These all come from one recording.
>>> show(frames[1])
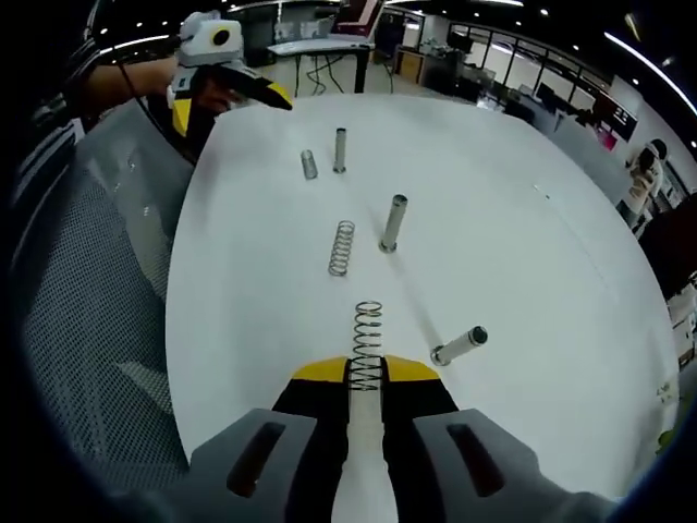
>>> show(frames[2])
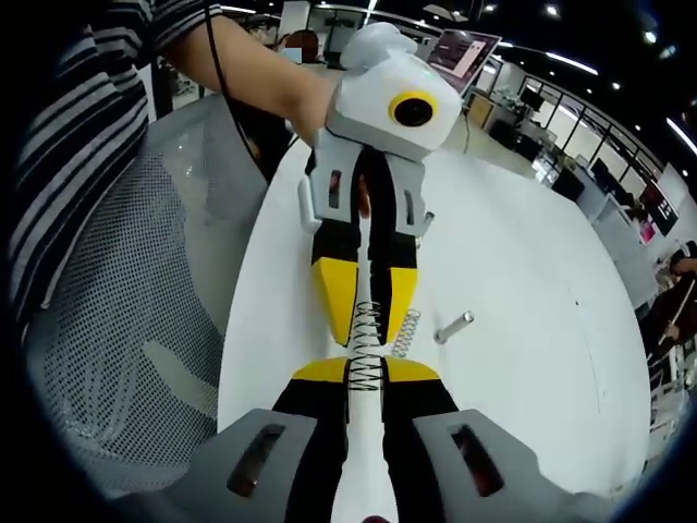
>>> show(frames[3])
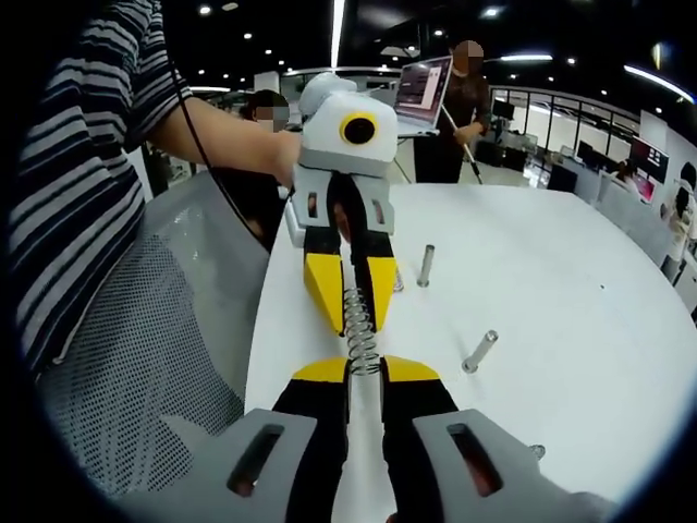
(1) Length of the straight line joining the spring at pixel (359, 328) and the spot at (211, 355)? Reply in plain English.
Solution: The real-world distance between the spring at pixel (359, 328) and the spot at (211, 355) is approximately 19 cm.
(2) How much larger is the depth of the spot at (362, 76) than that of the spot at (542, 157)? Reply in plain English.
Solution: The depth gap between the spot at (542, 157) and the farther spot at (362, 76) is 75 cm.
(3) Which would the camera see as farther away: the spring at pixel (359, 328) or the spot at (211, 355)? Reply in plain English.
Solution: Looking at the spring at pixel (359, 328) and the spot at (211, 355), the one further back is the spot at (211, 355).
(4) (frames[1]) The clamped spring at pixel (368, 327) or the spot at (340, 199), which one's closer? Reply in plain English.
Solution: Between the spot at (340, 199) and the clamped spring at pixel (368, 327), the one closer to the camera is the clamped spring at pixel (368, 327).
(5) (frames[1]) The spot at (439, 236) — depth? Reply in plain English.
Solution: Measured from the camera, the spot at (439, 236) is 23 cm away.
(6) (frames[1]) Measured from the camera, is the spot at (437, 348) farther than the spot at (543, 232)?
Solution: No.
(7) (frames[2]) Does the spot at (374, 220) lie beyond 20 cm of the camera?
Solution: No.
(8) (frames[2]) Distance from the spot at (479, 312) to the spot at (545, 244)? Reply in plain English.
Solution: The Euclidean distance from the spot at (545, 244) to the spot at (479, 312) measures 32 cm.
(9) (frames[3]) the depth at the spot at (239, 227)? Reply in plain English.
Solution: The spot at (239, 227) is at a depth of 31 cm.
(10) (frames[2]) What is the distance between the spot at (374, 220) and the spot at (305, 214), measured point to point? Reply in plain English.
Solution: A string stretched from the spot at (374, 220) to the spot at (305, 214) would measure 5 cm.
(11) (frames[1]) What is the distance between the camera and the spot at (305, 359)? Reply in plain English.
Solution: The camera sees the spot at (305, 359) at a depth of 15 cm.
